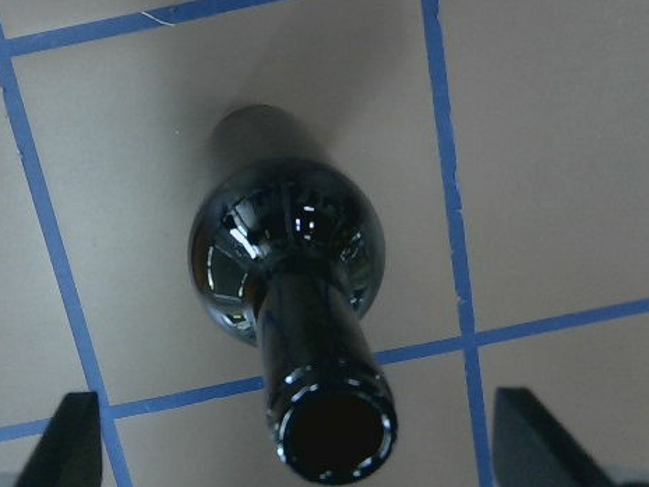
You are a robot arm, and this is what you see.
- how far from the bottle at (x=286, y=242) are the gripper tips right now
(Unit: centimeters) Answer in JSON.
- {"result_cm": 6.3}
